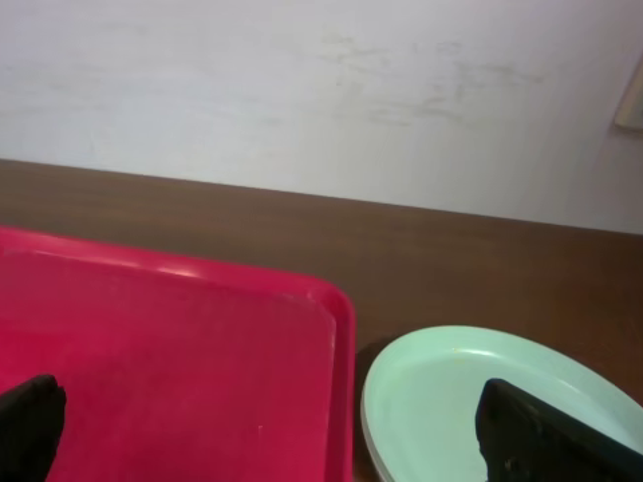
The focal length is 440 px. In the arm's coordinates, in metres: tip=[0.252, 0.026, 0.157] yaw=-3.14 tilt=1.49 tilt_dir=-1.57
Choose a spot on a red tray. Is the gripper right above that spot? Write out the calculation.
Red tray: at (196, 348)
Going straight down, the gripper lands: below the image
Error right in the image ≈ -0.047 m
Error up in the image ≈ 0.192 m
Image right, in the arm's axes = (cos(yaw), sin(yaw)) = (cos(-3.14), sin(-3.14)) = (-1.000, -0.002)
Image up, in the arm's axes = (-sin(yaw), cos(yaw)) = (0.002, -1.000)
Move = error right × image right + error up × image up = -0.047 × (-1.000, -0.002) + 0.192 × (0.002, -1.000) = (0.047, -0.192) m
New position = tip + move = (0.252, 0.026) + (0.047, -0.192) = (0.299, -0.166) m
Length of the move = √(0.047² + (-0.192)²) = 0.198 m
Lined up (within 0.02 m)? 0.198 ≥ 0.02, so no
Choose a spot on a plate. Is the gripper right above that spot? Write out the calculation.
Plate: at (434, 367)
Going straight down, the gripper lands: below the image
Error right in the image ≈ 0.137 m
Error up in the image ≈ 0.177 m
Image right, in the arm's axes = (cos(yaw), sin(yaw)) = (cos(-3.14), sin(-3.14)) = (-1.000, -0.002)
Image up, in the arm's axes = (-sin(yaw), cos(yaw)) = (0.002, -1.000)
Move = error right × image right + error up × image up = 0.137 × (-1.000, -0.002) + 0.177 × (0.002, -1.000) = (-0.137, -0.177) m
New position = tip + move = (0.252, 0.026) + (-0.137, -0.177) = (0.115, -0.151) m
Length of the move = √((-0.137)² + (-0.177)²) = 0.224 m
Lined up (within 0.02 m)? 0.224 ≥ 0.02, so no
